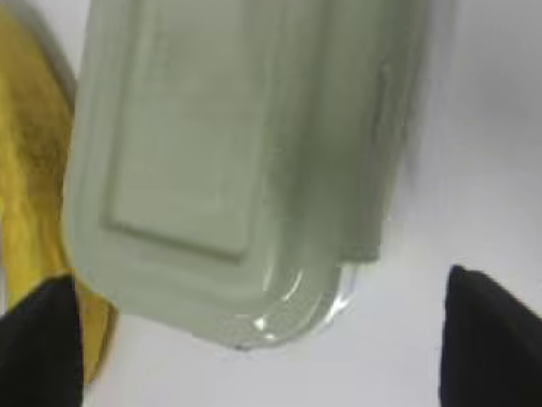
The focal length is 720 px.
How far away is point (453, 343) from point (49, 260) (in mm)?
190

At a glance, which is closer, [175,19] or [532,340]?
[532,340]

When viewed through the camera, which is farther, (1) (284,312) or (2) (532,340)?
(1) (284,312)

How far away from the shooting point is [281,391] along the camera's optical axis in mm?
256

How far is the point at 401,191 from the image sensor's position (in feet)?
0.755

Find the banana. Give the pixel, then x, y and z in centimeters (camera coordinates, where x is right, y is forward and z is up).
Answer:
(21, 138), at (-9.4, 27.2, 2.4)

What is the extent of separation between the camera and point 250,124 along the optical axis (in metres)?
0.192

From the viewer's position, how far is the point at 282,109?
0.187m

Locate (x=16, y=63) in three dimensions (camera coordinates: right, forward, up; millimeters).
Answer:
(-100, 283, 55)

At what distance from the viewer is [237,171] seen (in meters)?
0.195

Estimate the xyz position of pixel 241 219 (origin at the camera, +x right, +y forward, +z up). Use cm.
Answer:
(-0.8, 19.4, -0.4)

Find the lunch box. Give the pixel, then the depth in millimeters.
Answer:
(232, 80), 195 millimeters

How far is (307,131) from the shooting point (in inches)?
7.27

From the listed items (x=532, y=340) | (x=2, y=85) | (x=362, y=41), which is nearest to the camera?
(x=532, y=340)

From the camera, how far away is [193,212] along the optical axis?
0.203 meters

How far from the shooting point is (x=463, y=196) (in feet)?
0.722

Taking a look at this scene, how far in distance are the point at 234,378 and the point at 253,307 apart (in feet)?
0.267

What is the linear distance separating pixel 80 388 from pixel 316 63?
0.331 ft
